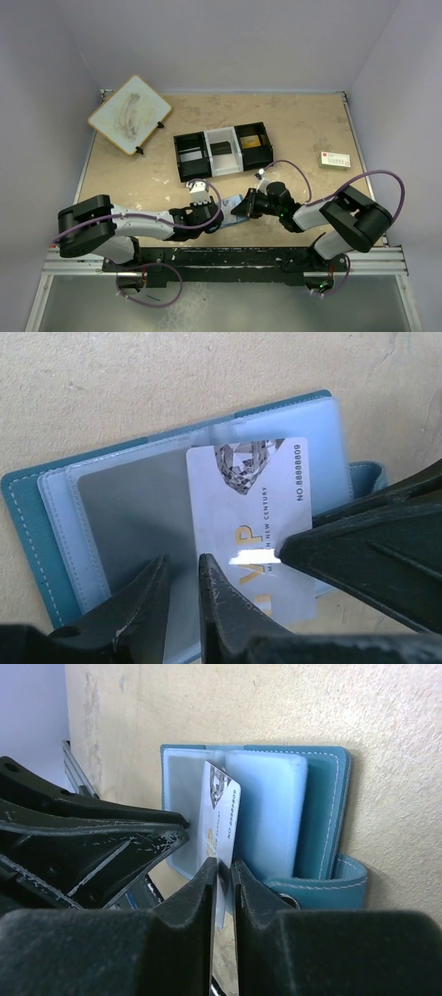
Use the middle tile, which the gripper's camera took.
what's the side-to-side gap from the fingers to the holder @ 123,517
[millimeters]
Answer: 23 millimeters left
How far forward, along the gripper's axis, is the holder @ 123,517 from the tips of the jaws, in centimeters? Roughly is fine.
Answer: Roughly 1 centimeter
